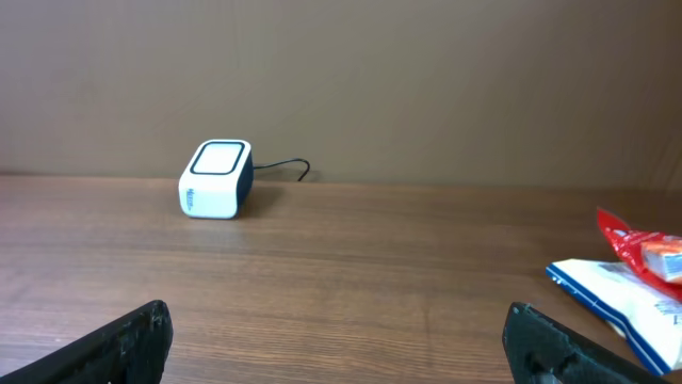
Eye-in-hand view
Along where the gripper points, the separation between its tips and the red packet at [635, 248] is 20.8 cm.
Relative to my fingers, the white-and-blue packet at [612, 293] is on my right.
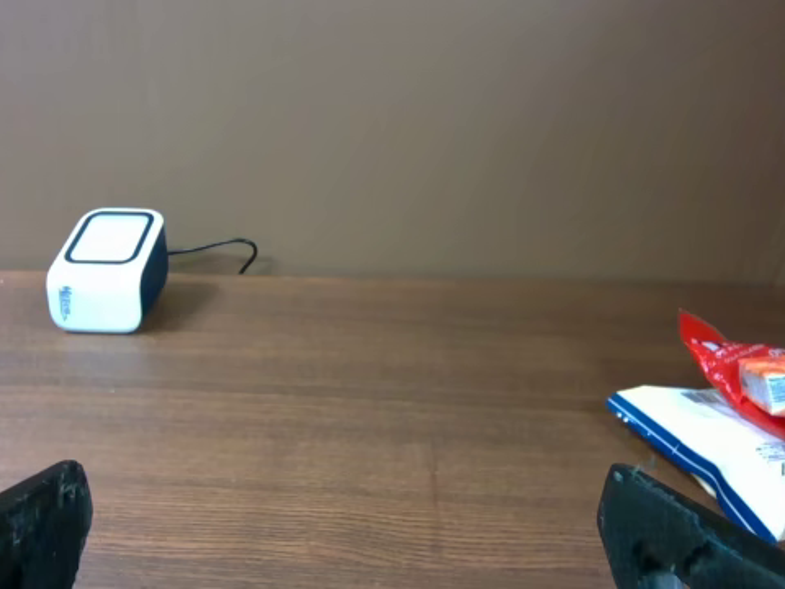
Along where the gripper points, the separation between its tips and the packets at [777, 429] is 18.3 cm.
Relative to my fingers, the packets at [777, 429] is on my right.
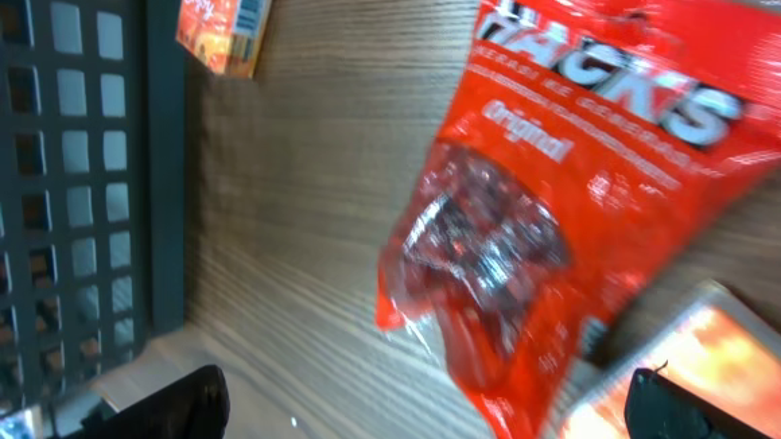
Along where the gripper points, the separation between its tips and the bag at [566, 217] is 5.0 cm.
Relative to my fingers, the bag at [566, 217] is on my right.
